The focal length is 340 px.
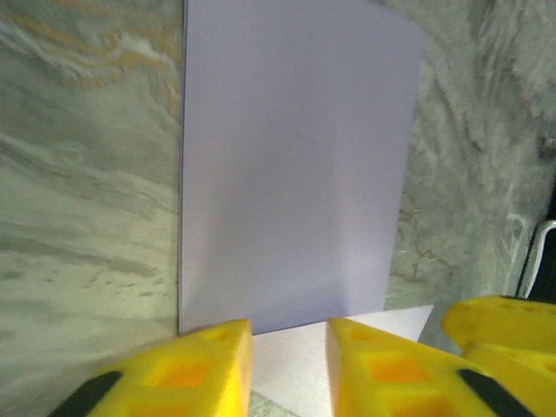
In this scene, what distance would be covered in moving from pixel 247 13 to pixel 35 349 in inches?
3.66

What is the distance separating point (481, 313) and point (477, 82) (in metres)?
0.125

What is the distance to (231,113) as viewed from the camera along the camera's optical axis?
91 mm

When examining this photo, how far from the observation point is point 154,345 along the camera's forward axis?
89mm

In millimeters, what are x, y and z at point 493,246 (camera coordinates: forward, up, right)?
(264, -29, 165)

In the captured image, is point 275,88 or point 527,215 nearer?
point 275,88

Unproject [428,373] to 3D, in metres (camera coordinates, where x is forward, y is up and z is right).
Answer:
(0.064, -0.031, 0.028)

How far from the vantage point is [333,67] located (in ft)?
0.370

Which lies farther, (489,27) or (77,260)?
(489,27)

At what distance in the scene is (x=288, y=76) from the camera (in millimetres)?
101

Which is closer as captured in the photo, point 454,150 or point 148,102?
point 148,102

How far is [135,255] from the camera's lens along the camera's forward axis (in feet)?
0.266

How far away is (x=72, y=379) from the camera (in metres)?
0.077

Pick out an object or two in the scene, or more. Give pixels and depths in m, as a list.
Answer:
- paper plane (295, 175): 0.111 m

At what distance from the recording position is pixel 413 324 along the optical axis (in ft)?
0.632

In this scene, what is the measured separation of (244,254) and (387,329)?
0.107m

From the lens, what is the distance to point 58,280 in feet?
0.234

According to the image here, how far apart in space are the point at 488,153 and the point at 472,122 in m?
0.039
